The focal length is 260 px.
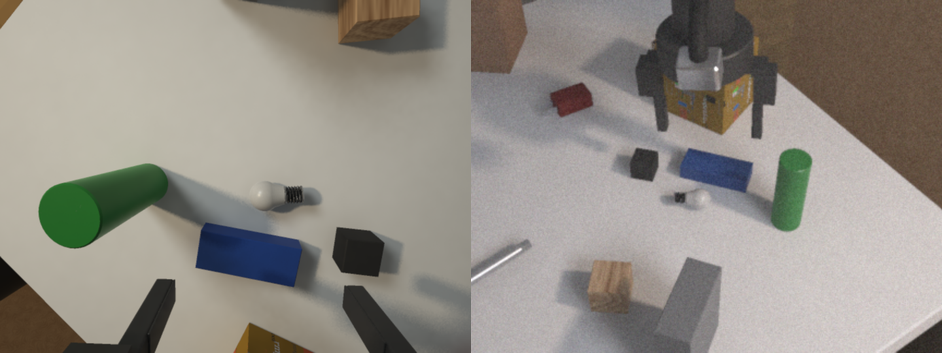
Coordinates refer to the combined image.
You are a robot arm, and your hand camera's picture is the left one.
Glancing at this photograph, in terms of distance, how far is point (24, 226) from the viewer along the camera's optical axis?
20.6 cm

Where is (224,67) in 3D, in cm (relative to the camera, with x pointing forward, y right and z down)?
(17.5, -0.7, -7.2)

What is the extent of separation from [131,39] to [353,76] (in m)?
0.15

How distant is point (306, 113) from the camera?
17.5cm

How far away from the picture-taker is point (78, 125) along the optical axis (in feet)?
0.62

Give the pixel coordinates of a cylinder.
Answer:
(99, 203)

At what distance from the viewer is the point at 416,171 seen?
175mm

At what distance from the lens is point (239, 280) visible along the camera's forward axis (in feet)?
0.65

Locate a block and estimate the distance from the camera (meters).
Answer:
[248,254], 0.175 meters

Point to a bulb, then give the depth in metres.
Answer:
(274, 195), 0.167 metres

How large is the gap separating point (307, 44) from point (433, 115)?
0.09 metres

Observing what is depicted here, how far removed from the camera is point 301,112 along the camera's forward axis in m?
0.17

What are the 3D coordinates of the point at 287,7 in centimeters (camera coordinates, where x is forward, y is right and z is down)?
(16.6, 3.3, -10.7)

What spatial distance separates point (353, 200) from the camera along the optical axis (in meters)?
0.18

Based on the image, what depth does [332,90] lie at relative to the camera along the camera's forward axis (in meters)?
0.17

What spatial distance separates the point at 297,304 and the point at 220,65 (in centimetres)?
17.9

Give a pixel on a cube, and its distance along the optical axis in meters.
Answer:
[358, 251], 0.163 meters

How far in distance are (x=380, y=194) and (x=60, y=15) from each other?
0.815 feet
